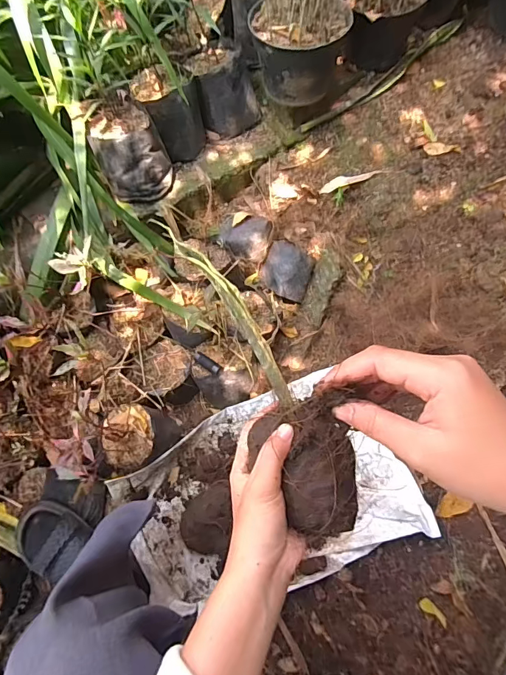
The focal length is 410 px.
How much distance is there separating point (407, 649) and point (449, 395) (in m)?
0.665

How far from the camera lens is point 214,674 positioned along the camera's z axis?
10.55 inches

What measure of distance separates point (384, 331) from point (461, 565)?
15.79 inches

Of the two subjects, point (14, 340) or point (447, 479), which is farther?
point (14, 340)

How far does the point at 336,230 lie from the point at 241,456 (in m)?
0.621

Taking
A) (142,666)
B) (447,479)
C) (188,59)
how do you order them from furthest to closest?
(188,59) → (142,666) → (447,479)

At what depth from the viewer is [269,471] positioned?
0.304m

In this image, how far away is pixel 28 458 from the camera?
732mm

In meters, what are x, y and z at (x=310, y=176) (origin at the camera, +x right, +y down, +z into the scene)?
(0.122, -0.341, 0.877)

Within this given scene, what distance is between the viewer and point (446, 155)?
0.815 meters

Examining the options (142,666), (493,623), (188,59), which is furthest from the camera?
(188,59)

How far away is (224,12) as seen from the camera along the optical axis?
84.9 cm

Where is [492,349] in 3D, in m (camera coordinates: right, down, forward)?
(0.423, 0.022, 0.732)

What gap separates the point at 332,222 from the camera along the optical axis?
2.803 feet

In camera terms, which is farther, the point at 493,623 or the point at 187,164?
the point at 187,164

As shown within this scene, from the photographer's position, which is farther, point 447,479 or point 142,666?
point 142,666

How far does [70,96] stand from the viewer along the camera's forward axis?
0.725 metres

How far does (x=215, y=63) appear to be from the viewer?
81.6cm

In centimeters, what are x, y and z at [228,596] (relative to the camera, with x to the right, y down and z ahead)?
(-1.7, 18.1, 28.9)

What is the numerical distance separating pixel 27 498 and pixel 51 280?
1.275ft

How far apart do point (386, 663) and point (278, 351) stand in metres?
0.551

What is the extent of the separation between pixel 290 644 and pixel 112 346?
2.007ft

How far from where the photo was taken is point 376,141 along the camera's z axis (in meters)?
0.843
